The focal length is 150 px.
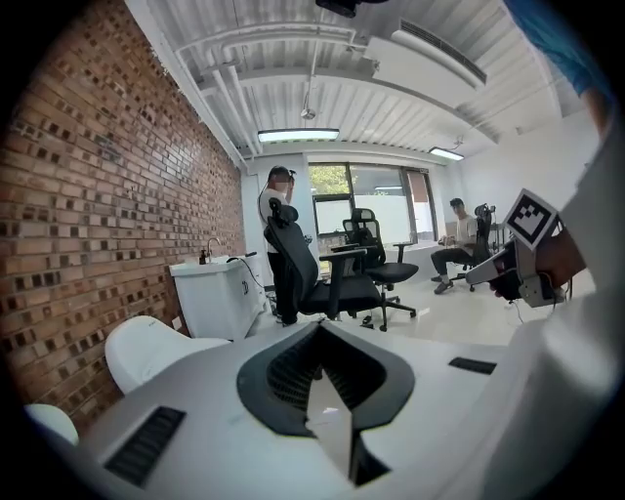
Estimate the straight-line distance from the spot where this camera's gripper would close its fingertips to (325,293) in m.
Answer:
0.885

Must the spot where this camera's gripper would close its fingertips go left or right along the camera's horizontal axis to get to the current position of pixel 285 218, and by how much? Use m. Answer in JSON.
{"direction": "left", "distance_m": 0.221}

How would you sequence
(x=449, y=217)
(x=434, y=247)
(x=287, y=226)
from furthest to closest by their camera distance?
1. (x=449, y=217)
2. (x=434, y=247)
3. (x=287, y=226)

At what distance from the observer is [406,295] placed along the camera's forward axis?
1.819 meters

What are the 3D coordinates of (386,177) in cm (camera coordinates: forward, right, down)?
(335.2, 182.6, -178.0)

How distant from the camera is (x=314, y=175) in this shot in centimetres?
310.8

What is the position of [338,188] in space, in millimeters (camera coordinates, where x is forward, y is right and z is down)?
(3195, 536, -1314)

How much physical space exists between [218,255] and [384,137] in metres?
3.775

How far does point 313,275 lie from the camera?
1075 millimetres

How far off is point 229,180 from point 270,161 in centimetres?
102.1

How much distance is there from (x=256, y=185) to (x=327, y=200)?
153.3 centimetres

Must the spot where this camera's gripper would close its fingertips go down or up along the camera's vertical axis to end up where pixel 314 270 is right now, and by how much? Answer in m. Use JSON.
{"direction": "down", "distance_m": 0.135}

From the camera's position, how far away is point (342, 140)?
268.3 cm

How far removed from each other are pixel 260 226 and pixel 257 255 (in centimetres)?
114.7

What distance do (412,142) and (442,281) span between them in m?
3.154

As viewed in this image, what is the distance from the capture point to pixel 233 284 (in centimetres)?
107.7

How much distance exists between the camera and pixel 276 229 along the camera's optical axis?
91.0 cm

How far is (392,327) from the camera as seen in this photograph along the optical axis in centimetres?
119.8

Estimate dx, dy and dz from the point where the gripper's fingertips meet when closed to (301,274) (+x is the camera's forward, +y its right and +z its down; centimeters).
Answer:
(77.8, -9.0, 12.0)

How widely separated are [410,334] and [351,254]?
1.031 m

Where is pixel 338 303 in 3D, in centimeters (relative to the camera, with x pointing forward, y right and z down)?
(78.9, 13.2, 31.7)

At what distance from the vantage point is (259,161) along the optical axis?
2.669 m

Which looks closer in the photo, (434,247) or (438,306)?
(438,306)

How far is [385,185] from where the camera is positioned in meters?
3.352

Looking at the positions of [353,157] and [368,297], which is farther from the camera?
[353,157]

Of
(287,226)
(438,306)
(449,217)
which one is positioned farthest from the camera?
(449,217)
